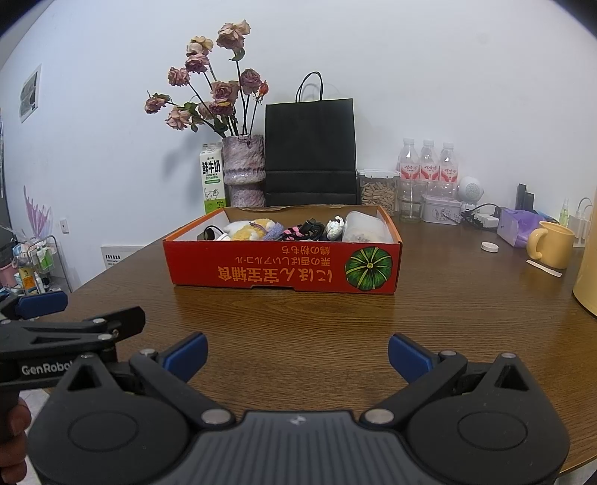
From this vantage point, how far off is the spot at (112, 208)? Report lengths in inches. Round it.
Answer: 42 in
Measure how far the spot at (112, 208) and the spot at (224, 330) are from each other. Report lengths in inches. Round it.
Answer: 45 in
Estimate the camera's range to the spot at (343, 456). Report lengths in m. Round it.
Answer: 0.04 m
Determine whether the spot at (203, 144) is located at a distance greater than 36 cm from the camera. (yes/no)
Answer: Yes
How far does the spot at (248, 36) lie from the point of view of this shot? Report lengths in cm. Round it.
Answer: 66 cm
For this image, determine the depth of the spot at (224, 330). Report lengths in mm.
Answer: 293 mm
